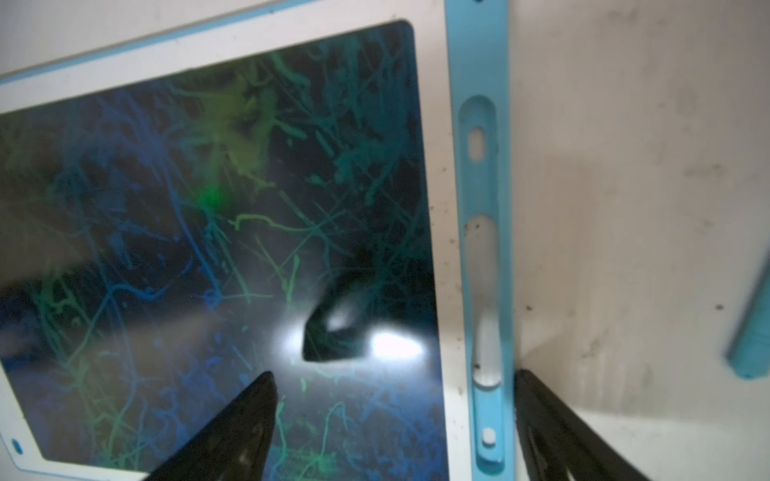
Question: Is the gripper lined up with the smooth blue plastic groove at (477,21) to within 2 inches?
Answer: no

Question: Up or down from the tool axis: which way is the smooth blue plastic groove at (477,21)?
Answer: up

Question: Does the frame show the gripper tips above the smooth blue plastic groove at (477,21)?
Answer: no

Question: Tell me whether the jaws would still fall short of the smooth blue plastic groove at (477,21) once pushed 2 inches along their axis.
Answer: no

